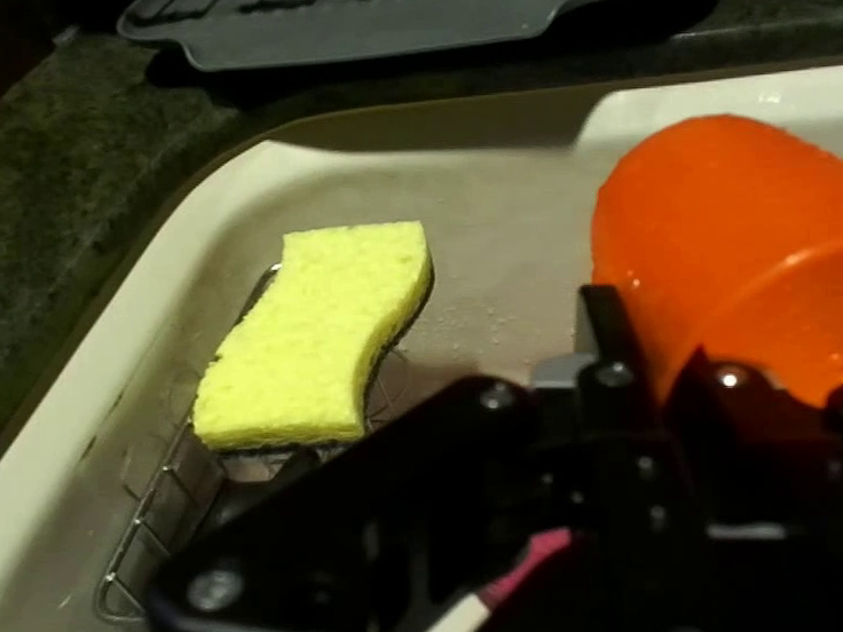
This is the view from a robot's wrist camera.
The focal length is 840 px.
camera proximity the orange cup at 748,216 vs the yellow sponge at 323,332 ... the orange cup
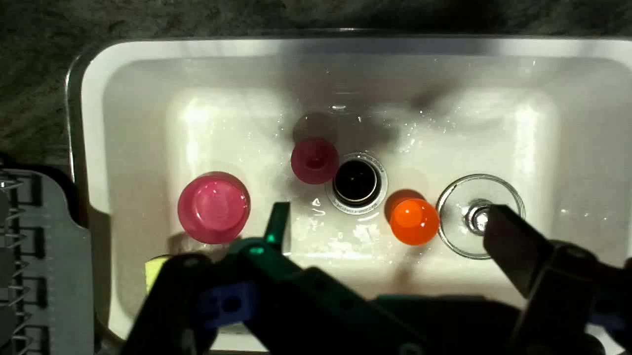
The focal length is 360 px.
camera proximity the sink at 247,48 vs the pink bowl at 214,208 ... the sink
